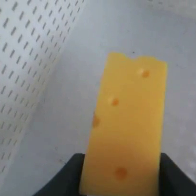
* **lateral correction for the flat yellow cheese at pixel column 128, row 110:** Right: 0.3 cm.
